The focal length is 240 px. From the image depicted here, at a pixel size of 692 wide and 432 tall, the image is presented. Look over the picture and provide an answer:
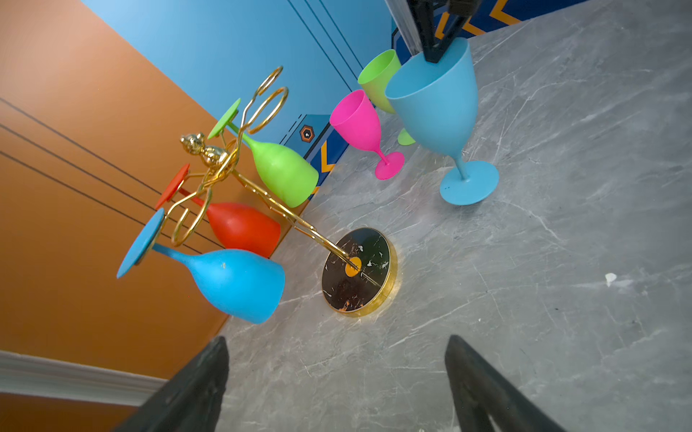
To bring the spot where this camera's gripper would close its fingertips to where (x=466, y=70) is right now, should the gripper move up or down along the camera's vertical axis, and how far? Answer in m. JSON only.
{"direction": "up", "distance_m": 0.172}

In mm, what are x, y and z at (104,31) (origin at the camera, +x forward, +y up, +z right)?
(443, 309, -427)

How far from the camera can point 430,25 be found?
0.774 ft

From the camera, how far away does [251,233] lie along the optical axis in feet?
1.26

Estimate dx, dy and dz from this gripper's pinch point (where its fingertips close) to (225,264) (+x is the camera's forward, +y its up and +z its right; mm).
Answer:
(200, -9, -135)

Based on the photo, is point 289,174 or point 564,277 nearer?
point 564,277

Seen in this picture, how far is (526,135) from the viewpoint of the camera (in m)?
0.38

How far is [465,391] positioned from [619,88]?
46.7 centimetres

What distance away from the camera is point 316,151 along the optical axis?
0.72 meters

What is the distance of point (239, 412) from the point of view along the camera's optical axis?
1.518ft

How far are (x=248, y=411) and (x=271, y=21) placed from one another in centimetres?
78.6

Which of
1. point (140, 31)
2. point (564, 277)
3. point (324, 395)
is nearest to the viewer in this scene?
point (564, 277)

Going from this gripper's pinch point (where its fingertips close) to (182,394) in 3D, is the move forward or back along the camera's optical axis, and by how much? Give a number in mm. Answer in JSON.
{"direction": "back", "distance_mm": 28}

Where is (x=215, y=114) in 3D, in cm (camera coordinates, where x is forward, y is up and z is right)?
(57.1, 21.5, -28.6)

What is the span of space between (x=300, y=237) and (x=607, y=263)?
0.55 metres

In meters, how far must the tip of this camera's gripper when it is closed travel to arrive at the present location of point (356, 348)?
0.32

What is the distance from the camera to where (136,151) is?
1.668 ft

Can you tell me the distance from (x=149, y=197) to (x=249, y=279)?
1.319 feet

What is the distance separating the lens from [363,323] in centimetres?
39.1

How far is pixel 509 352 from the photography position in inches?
10.30

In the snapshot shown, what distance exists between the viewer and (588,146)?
0.32 meters

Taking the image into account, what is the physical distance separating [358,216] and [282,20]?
486mm

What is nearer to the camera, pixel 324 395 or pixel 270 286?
pixel 270 286

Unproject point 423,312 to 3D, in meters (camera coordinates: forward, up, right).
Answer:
(0.340, -0.132, 0.121)

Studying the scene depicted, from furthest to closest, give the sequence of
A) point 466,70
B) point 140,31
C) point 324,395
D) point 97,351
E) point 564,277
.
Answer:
point 97,351 → point 140,31 → point 324,395 → point 564,277 → point 466,70
